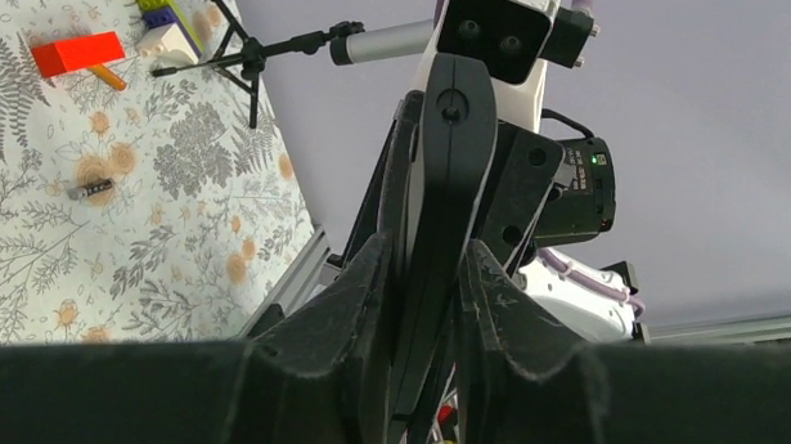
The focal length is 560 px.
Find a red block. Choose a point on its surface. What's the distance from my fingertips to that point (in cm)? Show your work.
Where the fingertips would meet: at (431, 247), depth ≈ 14.9 cm
Red block: at (71, 54), depth ≈ 45.6 cm
Ahead = object depth - fingertip depth = 45.6 - 14.9 = 30.7 cm
Right of the fingertips ≈ -30.5 cm
Down from the fingertips ≈ -12.1 cm
Distance = √(ahead² + right² + down²) = √(30.7² + (-30.5)² + (-12.1)²) = 44.9 cm
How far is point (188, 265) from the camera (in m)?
0.59
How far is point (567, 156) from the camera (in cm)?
30.9
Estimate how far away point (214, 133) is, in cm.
67.8
